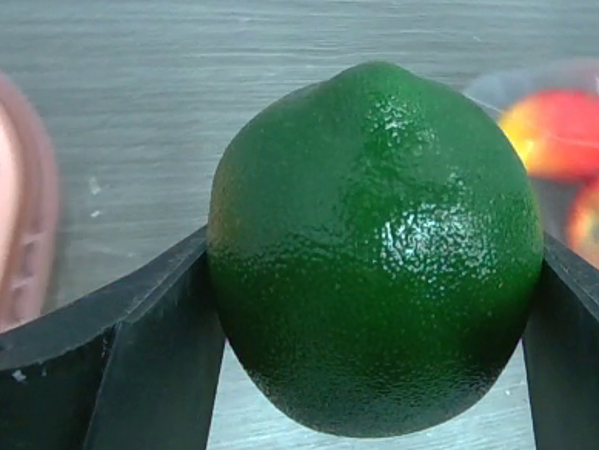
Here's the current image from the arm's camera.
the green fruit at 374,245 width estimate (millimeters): 65
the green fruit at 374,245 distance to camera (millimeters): 100
